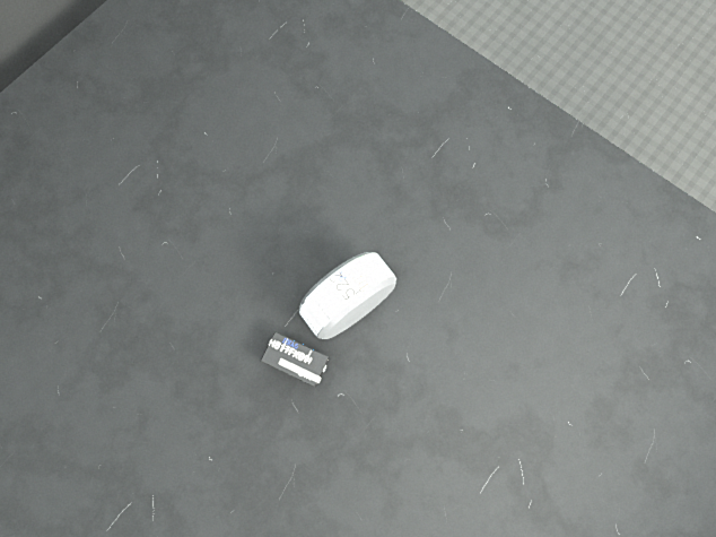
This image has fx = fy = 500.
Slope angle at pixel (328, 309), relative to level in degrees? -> 33°
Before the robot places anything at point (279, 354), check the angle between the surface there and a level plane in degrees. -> 0°
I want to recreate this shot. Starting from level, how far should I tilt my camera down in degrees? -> 75°
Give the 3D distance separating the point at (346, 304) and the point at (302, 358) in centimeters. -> 8.3 cm
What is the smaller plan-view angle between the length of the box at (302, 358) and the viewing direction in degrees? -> 63°
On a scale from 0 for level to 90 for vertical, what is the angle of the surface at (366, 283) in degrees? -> 19°
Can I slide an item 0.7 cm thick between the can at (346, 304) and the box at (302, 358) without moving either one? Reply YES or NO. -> YES
